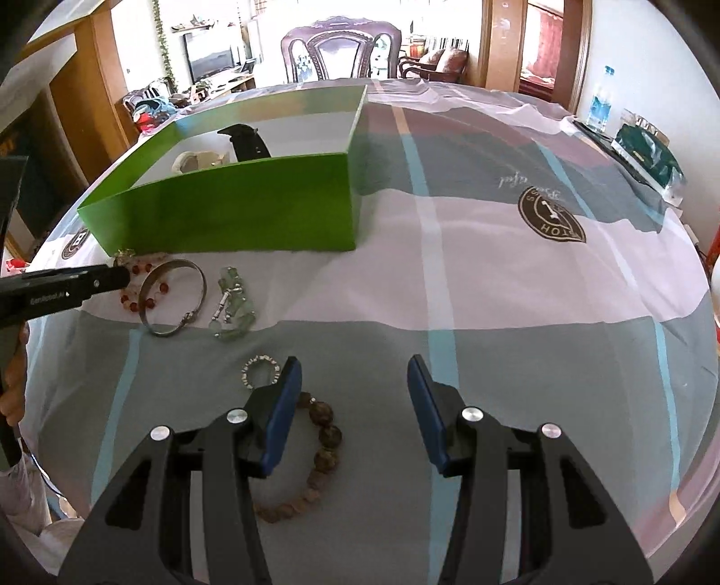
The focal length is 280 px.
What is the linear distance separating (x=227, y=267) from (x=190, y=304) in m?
0.039

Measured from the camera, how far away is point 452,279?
0.172 m

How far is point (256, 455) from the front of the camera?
0.062 meters

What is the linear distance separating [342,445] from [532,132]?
526 mm

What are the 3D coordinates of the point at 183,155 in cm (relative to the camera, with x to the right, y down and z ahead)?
(-20.0, -15.9, 24.6)

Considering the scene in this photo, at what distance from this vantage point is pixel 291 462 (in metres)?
0.112

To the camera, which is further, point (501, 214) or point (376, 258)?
point (501, 214)

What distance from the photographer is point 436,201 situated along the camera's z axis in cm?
22.2

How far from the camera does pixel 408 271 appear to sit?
0.177m

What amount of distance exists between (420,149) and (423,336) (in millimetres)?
237

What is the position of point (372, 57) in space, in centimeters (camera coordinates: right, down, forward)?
(6.2, -88.6, 76.2)

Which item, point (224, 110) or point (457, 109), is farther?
point (457, 109)

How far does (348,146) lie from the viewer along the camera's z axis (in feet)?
0.444

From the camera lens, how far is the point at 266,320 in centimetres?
16.0

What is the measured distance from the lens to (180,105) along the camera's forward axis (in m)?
2.224

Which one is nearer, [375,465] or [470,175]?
[375,465]
